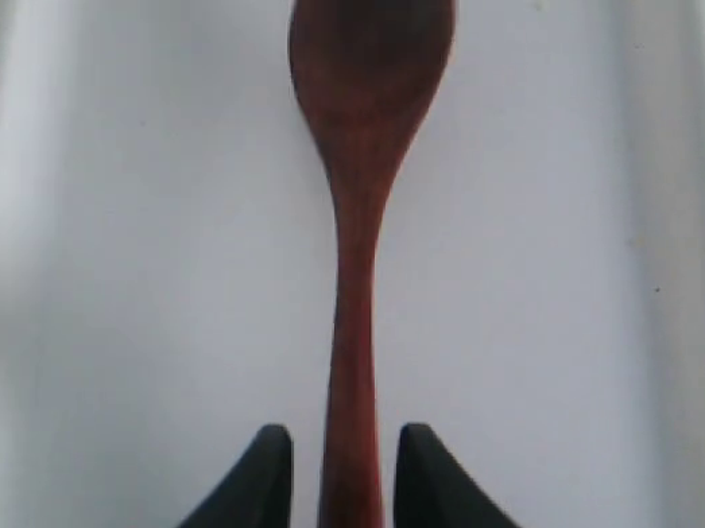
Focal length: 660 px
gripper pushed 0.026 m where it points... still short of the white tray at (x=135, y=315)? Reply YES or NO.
YES
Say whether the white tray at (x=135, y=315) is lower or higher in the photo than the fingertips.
higher
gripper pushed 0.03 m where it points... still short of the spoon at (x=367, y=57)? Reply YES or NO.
YES
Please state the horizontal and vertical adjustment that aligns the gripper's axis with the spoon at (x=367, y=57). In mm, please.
right: 5 / up: 69
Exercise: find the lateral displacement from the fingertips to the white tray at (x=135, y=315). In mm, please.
left: 52
